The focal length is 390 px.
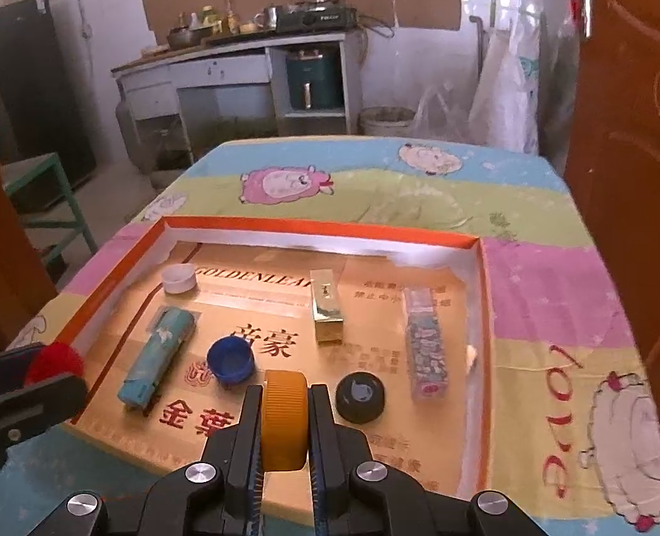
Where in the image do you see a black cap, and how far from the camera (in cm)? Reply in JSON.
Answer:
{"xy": [360, 398], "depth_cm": 21.1}

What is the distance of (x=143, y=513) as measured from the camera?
2.30 inches

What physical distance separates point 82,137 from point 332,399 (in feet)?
9.66

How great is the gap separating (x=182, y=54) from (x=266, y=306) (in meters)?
1.69

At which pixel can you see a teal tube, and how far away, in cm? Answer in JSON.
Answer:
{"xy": [157, 355], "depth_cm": 24.3}

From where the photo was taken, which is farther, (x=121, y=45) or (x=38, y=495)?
(x=121, y=45)

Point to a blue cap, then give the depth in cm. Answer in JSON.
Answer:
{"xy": [231, 358], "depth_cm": 23.8}

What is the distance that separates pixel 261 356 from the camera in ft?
0.82

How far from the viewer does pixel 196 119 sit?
6.014 feet

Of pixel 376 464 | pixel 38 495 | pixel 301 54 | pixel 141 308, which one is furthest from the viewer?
pixel 301 54

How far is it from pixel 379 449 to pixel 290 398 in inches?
4.95

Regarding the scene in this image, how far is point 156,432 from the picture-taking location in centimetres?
21.1

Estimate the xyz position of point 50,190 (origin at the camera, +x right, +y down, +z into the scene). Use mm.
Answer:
(-1833, -562, 2061)

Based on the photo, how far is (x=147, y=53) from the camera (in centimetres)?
165.8

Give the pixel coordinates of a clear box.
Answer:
[424, 350]

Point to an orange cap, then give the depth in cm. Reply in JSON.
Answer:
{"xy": [286, 420], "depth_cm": 9.5}

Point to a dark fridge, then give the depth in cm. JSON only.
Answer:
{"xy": [14, 87], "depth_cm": 161.2}

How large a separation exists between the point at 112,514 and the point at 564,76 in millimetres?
1703

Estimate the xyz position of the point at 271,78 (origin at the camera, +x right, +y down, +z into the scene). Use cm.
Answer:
(-23.4, -83.0, 154.0)

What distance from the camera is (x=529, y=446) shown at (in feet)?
0.62

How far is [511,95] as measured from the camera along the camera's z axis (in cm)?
114.3

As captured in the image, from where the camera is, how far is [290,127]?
5.725 feet

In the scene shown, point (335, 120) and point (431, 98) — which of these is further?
point (335, 120)
